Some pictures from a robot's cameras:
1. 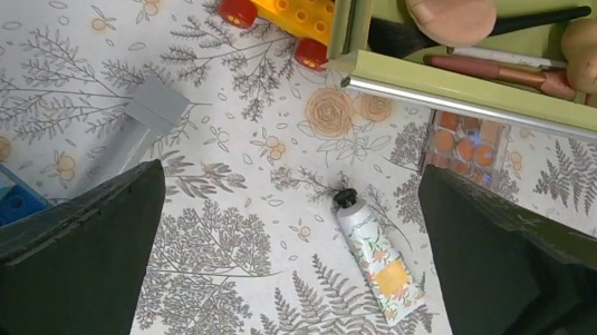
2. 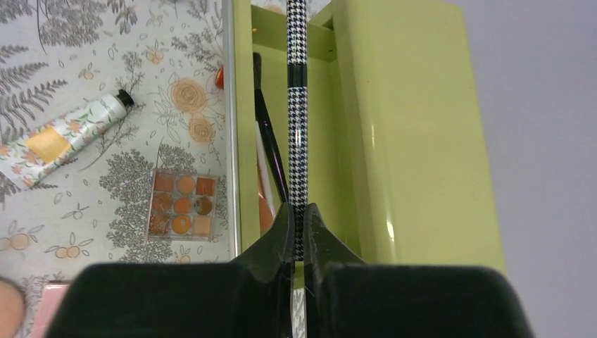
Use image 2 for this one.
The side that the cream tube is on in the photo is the left.
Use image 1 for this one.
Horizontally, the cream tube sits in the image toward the right.
